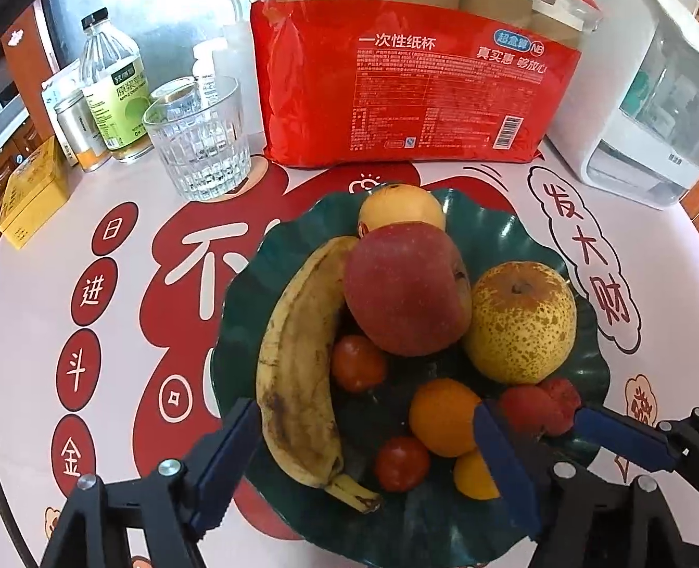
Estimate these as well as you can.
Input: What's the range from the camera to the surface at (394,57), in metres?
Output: roughly 0.175 metres
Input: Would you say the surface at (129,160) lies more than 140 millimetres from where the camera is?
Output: yes
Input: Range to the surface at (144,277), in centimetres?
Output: roughly 20.4 centimetres
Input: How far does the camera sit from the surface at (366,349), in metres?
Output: roughly 0.151 metres
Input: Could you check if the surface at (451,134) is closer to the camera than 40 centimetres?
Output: yes
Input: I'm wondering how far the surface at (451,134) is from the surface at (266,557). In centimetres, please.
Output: roughly 32.6 centimetres
